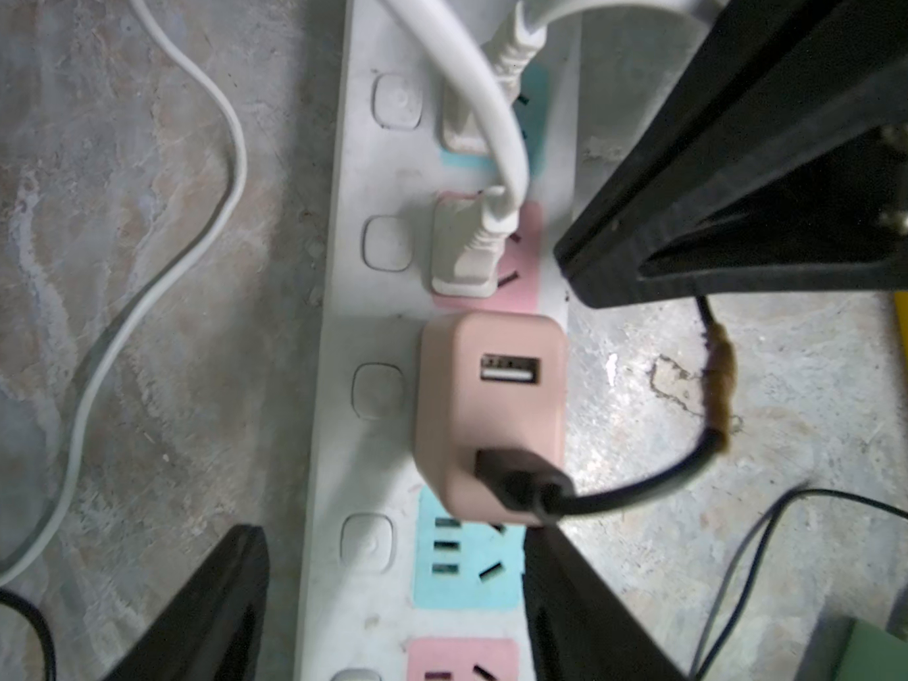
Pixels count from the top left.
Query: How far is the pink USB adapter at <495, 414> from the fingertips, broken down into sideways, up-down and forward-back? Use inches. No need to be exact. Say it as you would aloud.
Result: one inch right, one inch up, zero inches forward
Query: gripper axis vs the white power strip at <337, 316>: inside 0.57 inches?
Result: no
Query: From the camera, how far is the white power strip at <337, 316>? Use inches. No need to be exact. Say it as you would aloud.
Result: five inches
